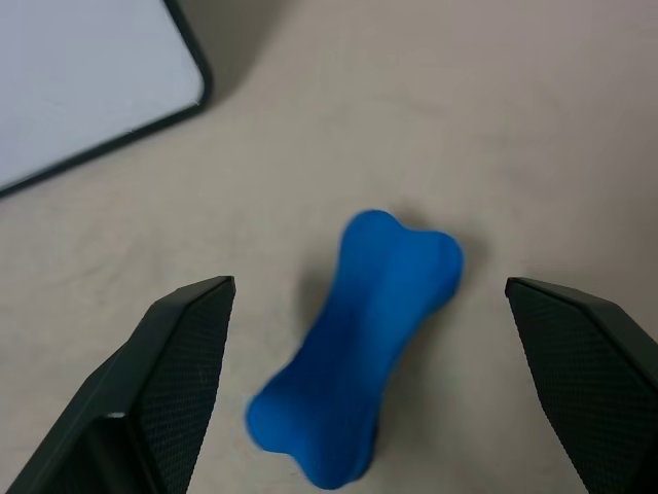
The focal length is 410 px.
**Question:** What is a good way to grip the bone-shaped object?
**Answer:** Close the jaws gently across its narrow middle.

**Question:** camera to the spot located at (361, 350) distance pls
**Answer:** 4.2 inches

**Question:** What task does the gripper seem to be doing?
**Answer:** Picking up the blue bone-shaped object

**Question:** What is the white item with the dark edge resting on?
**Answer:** The beige surface

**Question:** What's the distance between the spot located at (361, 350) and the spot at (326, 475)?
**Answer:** 1.2 inches

